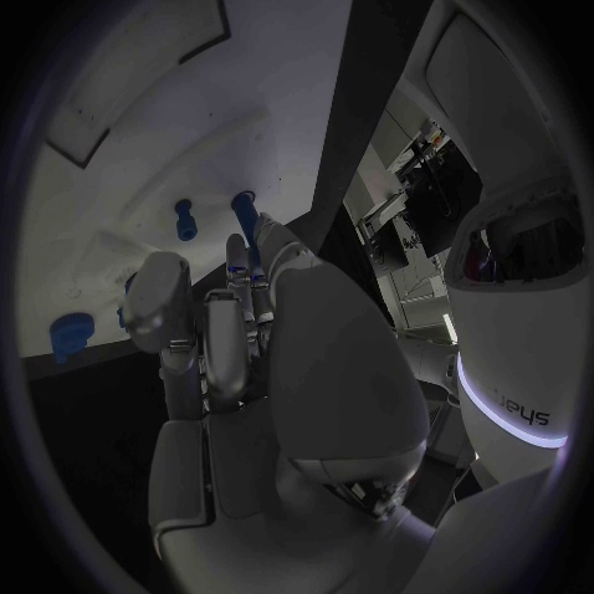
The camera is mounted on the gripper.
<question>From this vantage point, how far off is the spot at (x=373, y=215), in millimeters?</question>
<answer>Roughly 1433 millimeters</answer>
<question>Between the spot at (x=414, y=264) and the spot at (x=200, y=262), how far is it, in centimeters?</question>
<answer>Roughly 373 centimeters</answer>
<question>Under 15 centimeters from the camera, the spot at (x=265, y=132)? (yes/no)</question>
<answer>Yes</answer>
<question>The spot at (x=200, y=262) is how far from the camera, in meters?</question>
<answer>Roughly 0.18 meters</answer>
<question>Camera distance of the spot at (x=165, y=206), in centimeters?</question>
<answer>Roughly 8 centimeters</answer>
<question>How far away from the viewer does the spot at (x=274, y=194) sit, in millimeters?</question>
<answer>Roughly 151 millimeters</answer>
